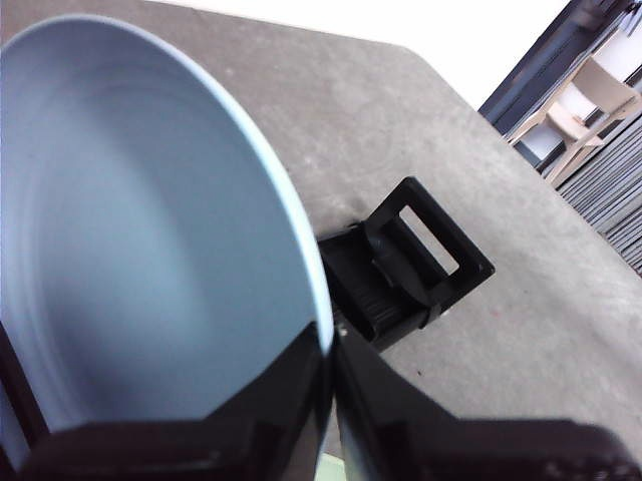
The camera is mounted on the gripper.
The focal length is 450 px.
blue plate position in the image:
(140, 241)
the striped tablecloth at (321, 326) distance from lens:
Not found.
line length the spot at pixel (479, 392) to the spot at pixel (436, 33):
0.87 m.
